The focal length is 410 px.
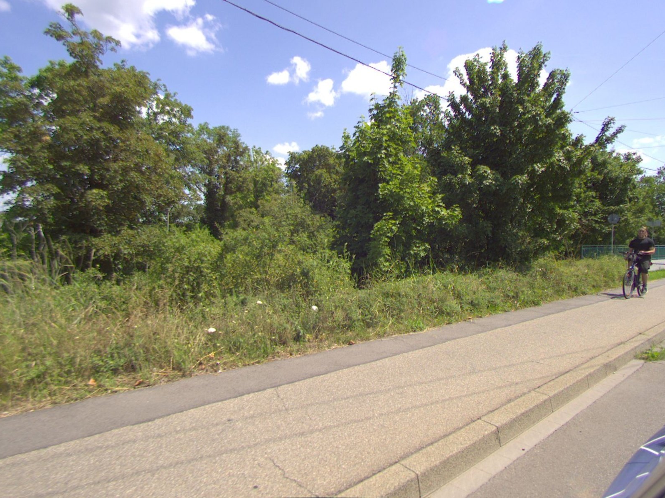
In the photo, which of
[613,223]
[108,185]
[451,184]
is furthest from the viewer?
[613,223]

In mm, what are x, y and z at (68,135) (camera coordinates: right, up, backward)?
(-7964, 3294, -12226)

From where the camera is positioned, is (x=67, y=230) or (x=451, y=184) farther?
(x=67, y=230)

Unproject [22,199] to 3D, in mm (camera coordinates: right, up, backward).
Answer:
(-9339, 1436, -12169)

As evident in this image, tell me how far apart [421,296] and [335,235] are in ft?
11.2

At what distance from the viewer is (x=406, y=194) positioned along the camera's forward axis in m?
7.86

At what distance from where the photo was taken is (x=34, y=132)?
521 inches

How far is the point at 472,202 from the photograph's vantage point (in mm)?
11361

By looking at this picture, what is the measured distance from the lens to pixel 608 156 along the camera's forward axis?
1151 inches

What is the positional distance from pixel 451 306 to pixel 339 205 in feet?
11.0

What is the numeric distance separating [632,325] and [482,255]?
4.52 m

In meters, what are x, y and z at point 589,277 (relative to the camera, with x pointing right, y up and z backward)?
(7.20, -0.75, -11.76)

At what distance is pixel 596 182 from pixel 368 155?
93.7 ft

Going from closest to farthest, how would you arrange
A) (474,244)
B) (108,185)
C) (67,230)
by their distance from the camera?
(474,244) → (108,185) → (67,230)

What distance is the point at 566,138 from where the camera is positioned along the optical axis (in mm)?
10795

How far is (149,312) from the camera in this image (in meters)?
6.08

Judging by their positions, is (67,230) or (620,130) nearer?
(620,130)

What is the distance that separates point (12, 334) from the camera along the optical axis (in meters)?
10.7

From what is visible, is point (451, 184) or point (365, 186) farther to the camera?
point (451, 184)

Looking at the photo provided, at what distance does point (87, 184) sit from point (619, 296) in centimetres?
1642

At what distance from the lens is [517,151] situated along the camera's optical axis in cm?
980

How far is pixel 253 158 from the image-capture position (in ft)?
124

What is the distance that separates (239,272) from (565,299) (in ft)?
25.5
